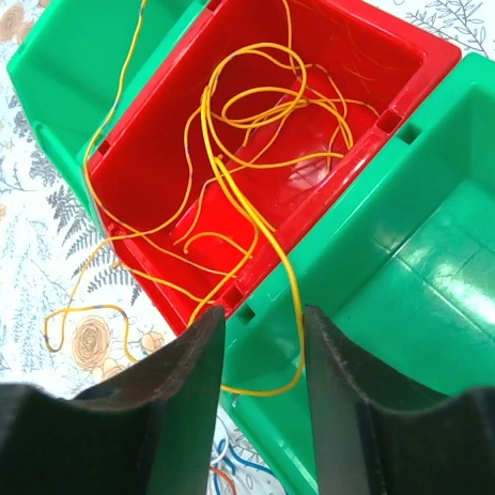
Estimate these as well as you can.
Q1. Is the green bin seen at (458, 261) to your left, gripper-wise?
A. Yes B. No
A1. B

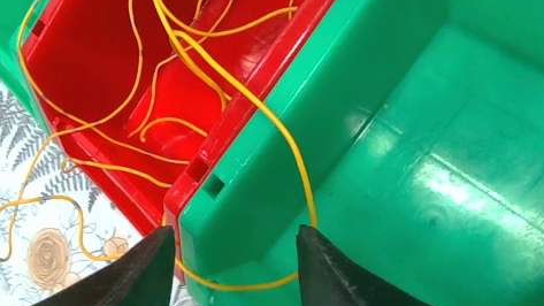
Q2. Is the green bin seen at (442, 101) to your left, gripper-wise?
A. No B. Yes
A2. A

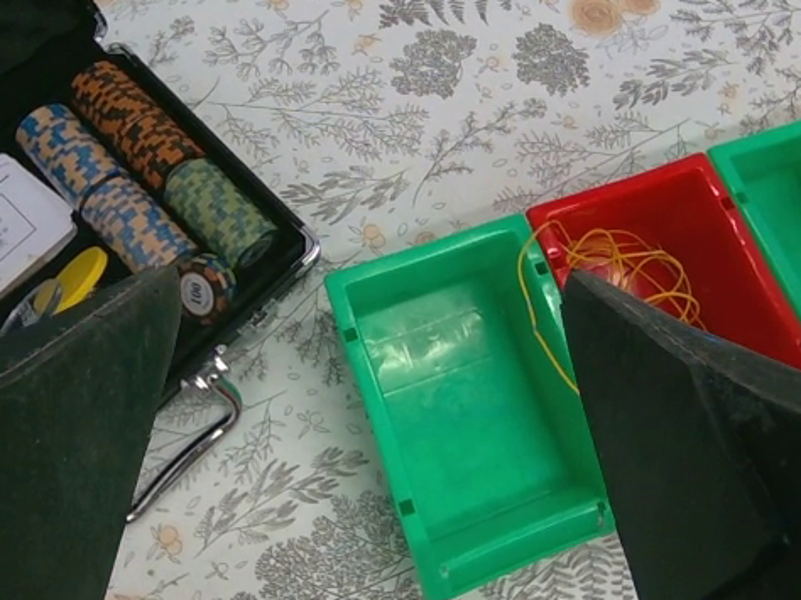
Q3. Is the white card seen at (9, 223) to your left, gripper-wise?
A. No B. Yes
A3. B

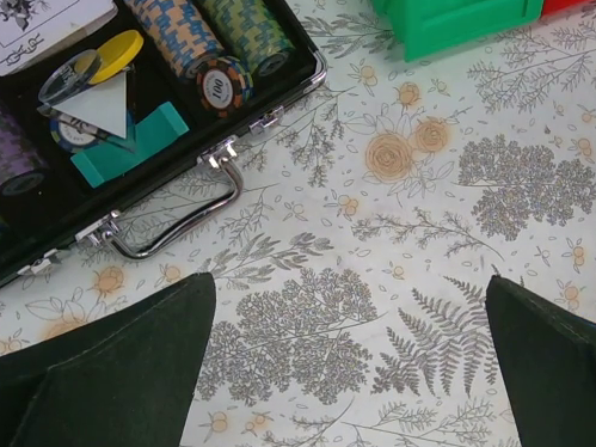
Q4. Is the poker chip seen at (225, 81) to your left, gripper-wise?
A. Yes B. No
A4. A

